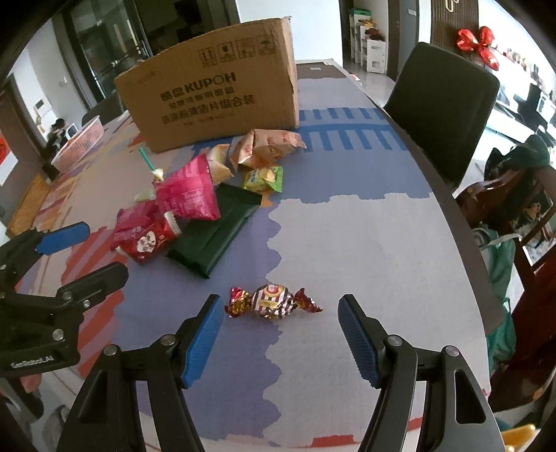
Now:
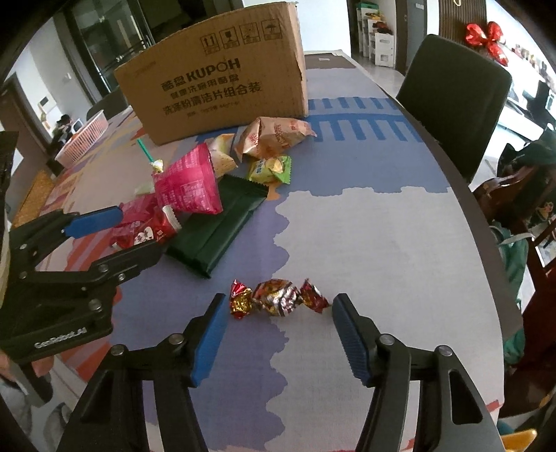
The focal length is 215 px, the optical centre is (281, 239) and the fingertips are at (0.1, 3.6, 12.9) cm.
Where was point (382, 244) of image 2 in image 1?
[369, 247]
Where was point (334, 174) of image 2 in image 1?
[323, 182]
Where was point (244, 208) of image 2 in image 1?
[240, 215]
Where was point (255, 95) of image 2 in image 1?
[249, 107]
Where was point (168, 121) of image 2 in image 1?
[165, 130]
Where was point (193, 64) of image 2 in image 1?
[191, 76]
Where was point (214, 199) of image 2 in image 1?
[213, 206]
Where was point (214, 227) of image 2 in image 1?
[212, 232]
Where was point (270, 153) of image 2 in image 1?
[263, 163]
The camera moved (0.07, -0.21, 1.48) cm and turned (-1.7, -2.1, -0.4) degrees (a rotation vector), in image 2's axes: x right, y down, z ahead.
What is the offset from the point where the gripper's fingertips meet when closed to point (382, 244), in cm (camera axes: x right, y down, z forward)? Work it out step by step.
Match in image 1: (369, 247)
Lens distortion: small
Corrected for the turn = (369, 247) rotated by (1.7, 2.1, 0.4) degrees = (378, 241)
Parallax in x = 378 - 382 = -4 px, too small to triangulate
Estimated depth ≈ 13.7 cm
Right of the camera ≈ 7.0 cm
Down from the camera ≈ 0.4 cm
Offset = (right, down, depth) - fingertips = (7.0, 0.4, 13.7) - (0.1, 3.6, 12.9) = (6.9, -3.2, 0.8) cm
Would the fingertips close on that exact spot? no
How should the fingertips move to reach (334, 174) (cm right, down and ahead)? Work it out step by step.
Match in image 1: (323, 182)
Lens distortion: small
Corrected for the turn = (323, 182) rotated by (1.7, 2.1, 0.4) degrees = (332, 175)
Parallax in x = 332 - 334 = -2 px, too small to triangulate
Estimated depth ≈ 17.6 cm
Right of the camera ≈ 4.6 cm
Down from the camera ≈ -5.6 cm
Offset = (right, down, depth) - fingertips = (4.6, -5.6, 17.6) - (0.1, 3.6, 12.9) = (4.5, -9.2, 4.7) cm
Would the fingertips close on that exact spot? no
